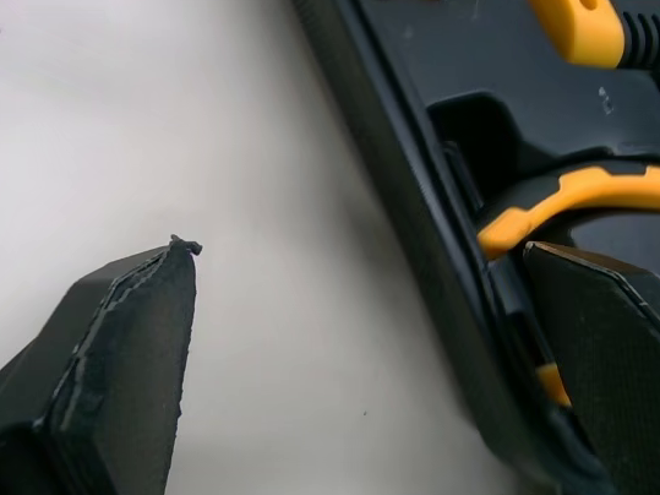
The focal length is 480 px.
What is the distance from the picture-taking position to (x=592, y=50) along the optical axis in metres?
0.126

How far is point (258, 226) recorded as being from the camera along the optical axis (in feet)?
0.365

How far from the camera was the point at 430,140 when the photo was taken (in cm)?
10.2

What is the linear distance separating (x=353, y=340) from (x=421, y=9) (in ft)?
0.271

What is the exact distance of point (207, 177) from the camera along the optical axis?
112 millimetres

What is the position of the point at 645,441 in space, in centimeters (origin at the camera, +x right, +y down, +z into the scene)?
(4.3, 2.7, 6.5)

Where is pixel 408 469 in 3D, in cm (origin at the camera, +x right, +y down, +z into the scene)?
(1.7, 4.9, 10.6)

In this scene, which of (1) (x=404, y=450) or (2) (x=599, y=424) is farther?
(1) (x=404, y=450)

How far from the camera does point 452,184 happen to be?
101mm

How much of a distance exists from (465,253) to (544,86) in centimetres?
5.2

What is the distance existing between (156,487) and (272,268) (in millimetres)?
50

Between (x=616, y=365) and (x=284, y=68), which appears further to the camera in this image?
(x=284, y=68)

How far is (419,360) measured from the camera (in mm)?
111

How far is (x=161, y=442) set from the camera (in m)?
0.075

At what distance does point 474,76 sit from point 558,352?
6.6 centimetres

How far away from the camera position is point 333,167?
0.388 ft

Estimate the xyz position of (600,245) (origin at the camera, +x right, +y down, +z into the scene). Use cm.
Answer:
(6.3, 0.0, 11.0)

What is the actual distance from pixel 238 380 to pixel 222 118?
0.201 ft

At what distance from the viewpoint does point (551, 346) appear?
3.61 inches

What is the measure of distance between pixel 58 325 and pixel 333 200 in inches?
2.66
